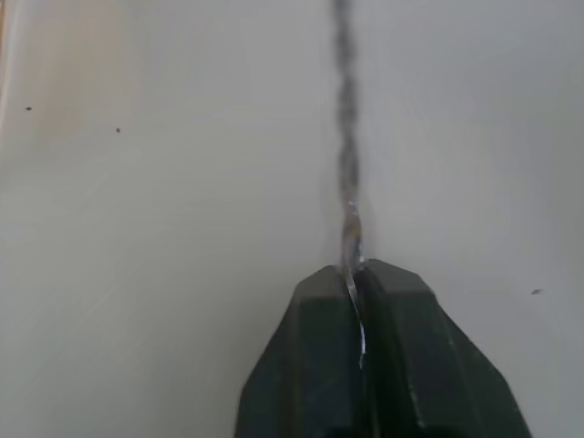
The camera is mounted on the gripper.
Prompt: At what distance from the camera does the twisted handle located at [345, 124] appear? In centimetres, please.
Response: 11.2

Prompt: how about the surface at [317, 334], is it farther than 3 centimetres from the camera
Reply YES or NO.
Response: YES

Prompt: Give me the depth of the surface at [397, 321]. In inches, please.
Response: 2.7

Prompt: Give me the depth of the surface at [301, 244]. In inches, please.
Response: 4.0

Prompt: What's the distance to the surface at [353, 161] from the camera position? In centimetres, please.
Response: 10.8

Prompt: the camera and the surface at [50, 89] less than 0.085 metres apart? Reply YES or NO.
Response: NO

